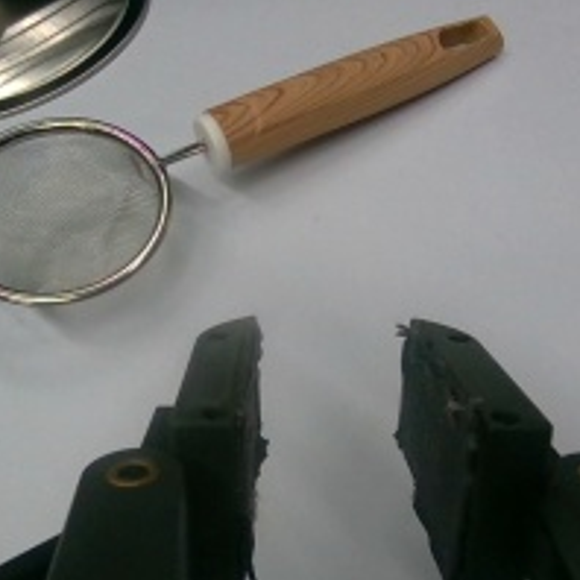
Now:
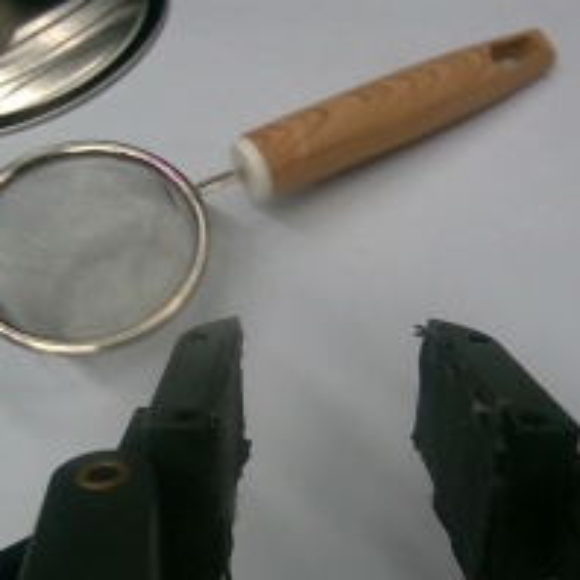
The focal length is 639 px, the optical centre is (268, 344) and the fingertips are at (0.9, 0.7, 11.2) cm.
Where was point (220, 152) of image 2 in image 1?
[187, 130]
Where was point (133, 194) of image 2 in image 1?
[105, 168]
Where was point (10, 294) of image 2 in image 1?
out of view
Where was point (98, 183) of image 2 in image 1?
[72, 157]
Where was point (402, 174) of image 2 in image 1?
[357, 149]
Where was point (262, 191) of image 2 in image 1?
[222, 163]
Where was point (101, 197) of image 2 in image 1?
[75, 171]
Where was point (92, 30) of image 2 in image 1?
[76, 27]
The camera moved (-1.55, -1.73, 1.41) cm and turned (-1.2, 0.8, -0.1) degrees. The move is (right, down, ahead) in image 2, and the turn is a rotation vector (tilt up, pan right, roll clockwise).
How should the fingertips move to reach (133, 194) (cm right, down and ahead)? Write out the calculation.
In image 1: (105, 168)
Lens distortion: small
Without the rotation = (105, 168) rotated by (1.2, -0.8, 0.1) degrees = (95, 153)
Shift in y = 153 − 194 = -41 px
Pixels from centre = 153 − 344 = -191 px
Depth = (focal length × move down − pixels from centre × move ahead) ÷ shift = (639 × (-1.73) − (-191) × 1.41) ÷ (-41) = (-1105.47 − (-269.31)) ÷ (-41) = -836.16 ÷ (-41) = 20.4 cm
Right of the camera = (x − centre x) × depth ÷ focal length = (133 − 268) × 20.4 ÷ 639 = -4.3 cm
Down from the camera = (y − centre y) × depth ÷ focal length = (194 − 344) × 20.4 ÷ 639 = -4.8 cm
From the fingertips = (right, down, depth) − fingertips = (-4.3, -4.8, 20.4) − (0.9, 0.7, 11.2) = (-5.2, -5.5, 9.2) cm
Between the fingers? no
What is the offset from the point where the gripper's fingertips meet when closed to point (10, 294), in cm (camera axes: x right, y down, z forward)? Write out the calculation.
In image 1: out of view, so can't triangulate
Depth ≈ 18.9 cm
Right of the camera = (x − centre x) × depth ÷ focal length = (10 − 268) × 18.9 ÷ 639 = -7.6 cm
Down from the camera = (y − centre y) × depth ÷ focal length = (294 − 344) × 18.9 ÷ 639 = -1.5 cm
From the fingertips = (right, down, depth) − fingertips = (-7.6, -1.5, 18.9) − (0.9, 0.7, 11.2) = (-8.5, -2.2, 7.7) cm
Between the fingers? no
